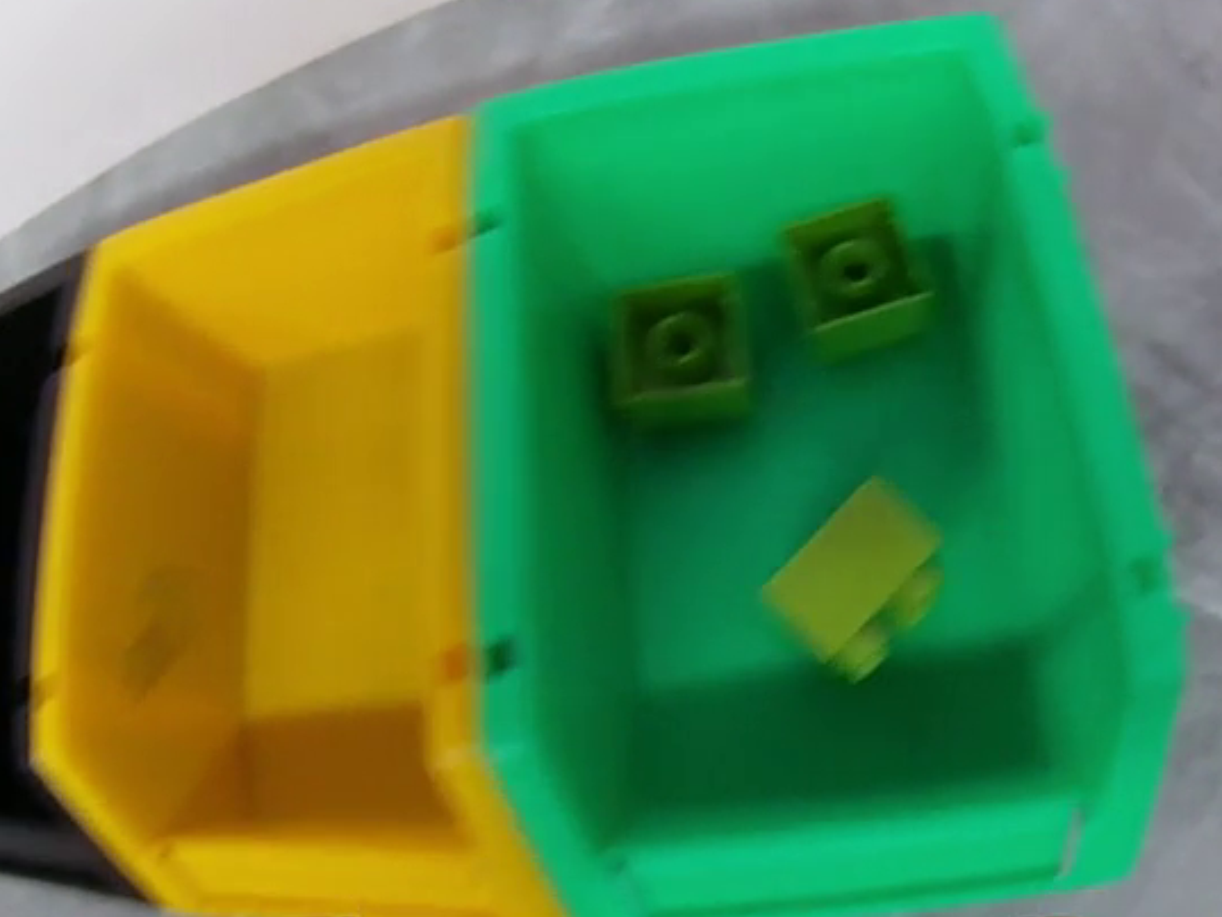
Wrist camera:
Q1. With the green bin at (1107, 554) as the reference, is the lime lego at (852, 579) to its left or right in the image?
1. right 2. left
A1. 2.

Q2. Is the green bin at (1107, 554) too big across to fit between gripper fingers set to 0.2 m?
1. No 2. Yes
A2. 1.

